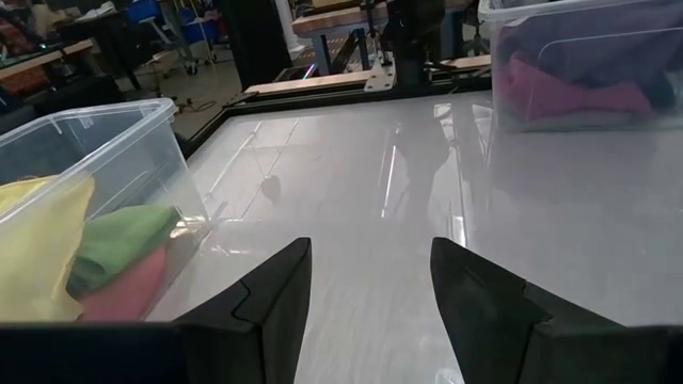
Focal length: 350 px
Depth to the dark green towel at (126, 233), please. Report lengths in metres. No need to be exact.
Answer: Around 0.30 m
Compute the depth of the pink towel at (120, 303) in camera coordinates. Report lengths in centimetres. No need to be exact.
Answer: Around 29 cm
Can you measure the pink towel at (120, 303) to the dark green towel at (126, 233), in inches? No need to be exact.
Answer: Around 2 in
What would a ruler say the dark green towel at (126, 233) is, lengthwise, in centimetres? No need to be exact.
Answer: Around 9 cm
